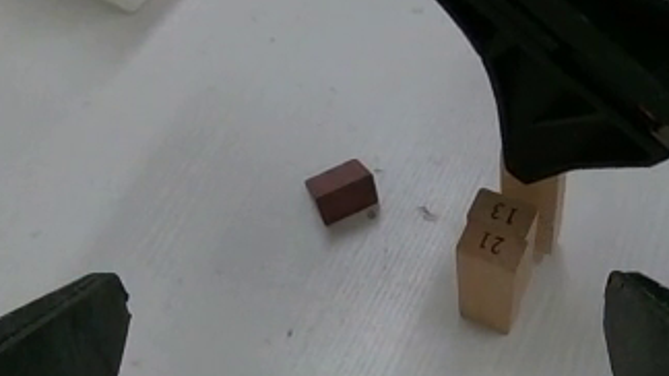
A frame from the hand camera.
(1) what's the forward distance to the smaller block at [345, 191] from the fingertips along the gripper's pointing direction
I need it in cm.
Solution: 16.6
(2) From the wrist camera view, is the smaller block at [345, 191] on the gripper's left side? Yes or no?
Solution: yes
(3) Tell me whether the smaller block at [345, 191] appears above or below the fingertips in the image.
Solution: above
